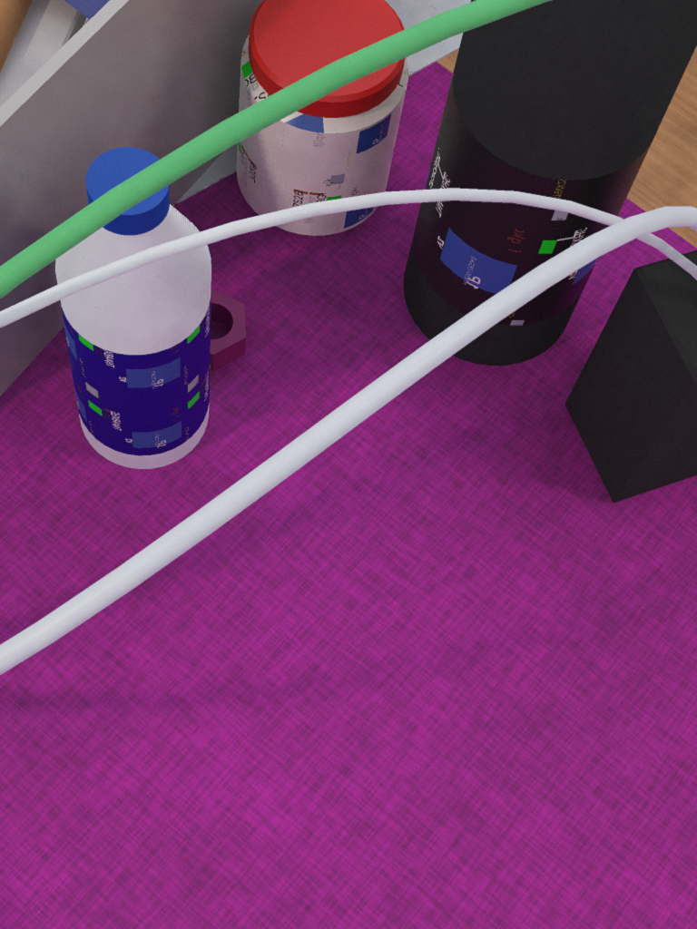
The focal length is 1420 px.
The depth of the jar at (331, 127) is 0.65 m.
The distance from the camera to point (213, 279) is 0.72 m.
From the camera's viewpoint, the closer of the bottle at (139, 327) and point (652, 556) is the bottle at (139, 327).
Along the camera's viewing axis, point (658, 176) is 1.59 m out.
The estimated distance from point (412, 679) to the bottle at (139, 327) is 0.20 m.
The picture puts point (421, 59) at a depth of 0.79 m.
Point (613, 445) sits 0.66 m from the camera.
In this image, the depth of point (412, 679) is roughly 0.64 m.
